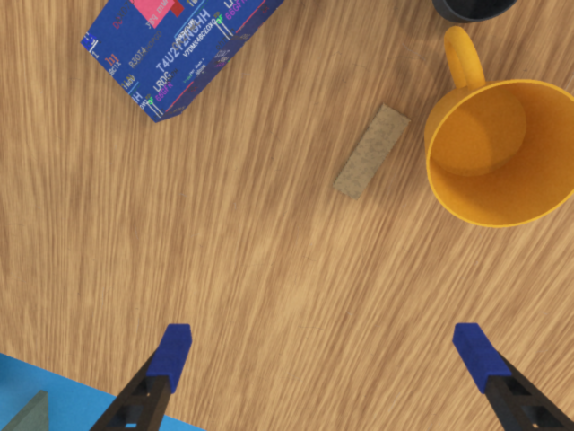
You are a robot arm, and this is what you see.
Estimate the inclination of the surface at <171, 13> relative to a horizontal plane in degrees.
0

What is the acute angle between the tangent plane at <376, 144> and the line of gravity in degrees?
90

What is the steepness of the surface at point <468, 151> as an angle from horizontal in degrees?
0

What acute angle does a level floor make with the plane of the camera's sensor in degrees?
26

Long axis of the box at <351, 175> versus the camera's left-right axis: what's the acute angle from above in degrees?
62

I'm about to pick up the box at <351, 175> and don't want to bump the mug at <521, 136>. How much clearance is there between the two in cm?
1.2

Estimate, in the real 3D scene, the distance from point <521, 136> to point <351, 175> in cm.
13.5

